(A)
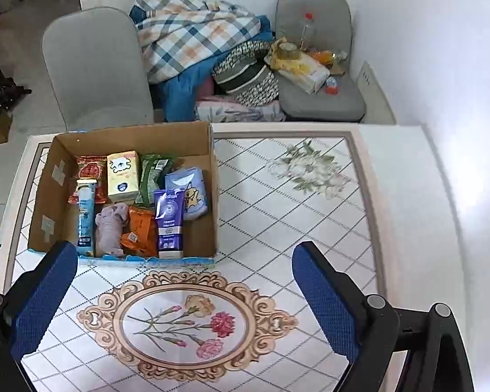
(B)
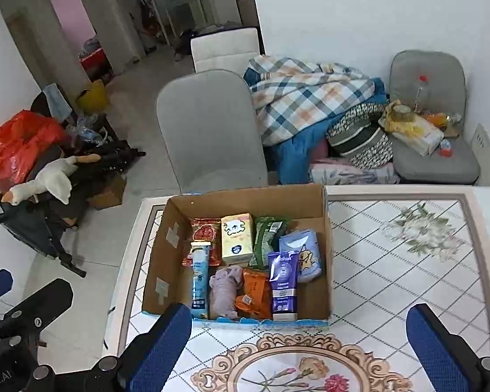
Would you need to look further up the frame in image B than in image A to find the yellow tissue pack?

No

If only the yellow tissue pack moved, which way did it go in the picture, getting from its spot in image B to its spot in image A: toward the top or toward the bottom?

Toward the top

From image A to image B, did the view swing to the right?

No

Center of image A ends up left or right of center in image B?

Right

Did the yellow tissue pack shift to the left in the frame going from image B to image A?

Yes

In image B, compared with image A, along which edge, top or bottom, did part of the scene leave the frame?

Bottom

